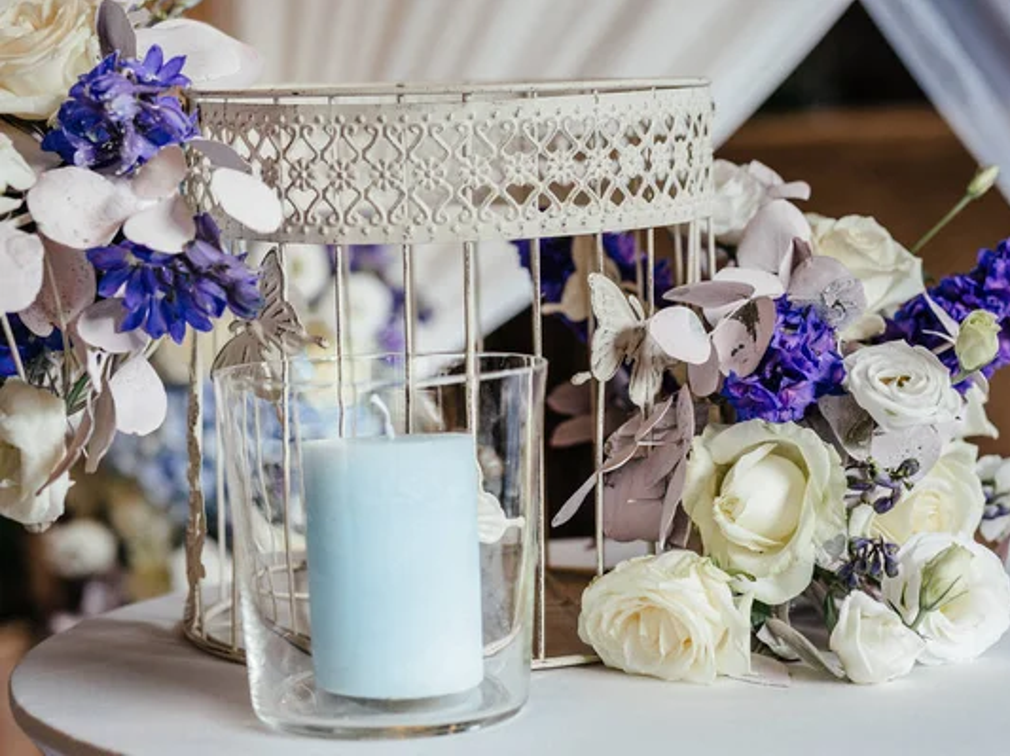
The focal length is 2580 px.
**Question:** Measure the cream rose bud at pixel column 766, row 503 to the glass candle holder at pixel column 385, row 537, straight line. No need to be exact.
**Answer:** 0.19 meters

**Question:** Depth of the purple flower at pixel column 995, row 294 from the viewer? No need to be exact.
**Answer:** 1.23 meters

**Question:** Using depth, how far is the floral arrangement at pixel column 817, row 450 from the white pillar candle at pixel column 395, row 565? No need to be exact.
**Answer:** 0.21 meters

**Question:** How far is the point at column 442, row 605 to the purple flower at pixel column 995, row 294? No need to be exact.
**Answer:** 0.33 meters

